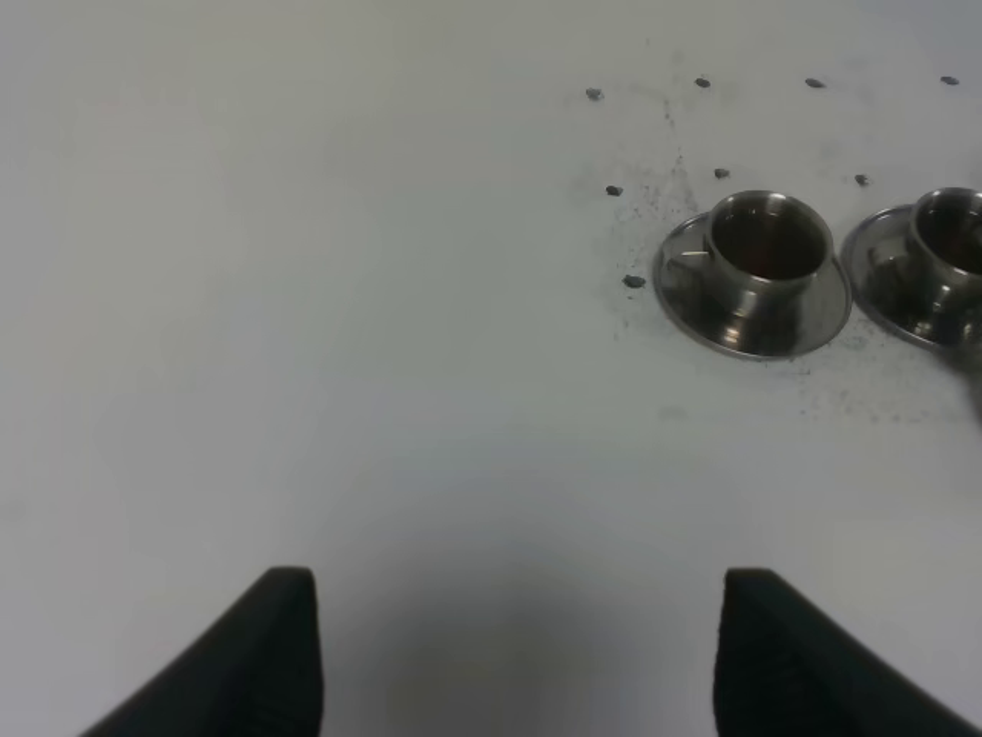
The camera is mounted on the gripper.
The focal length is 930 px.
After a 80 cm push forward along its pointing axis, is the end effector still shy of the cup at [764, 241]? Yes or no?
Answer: No.
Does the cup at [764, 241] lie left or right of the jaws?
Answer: Right.
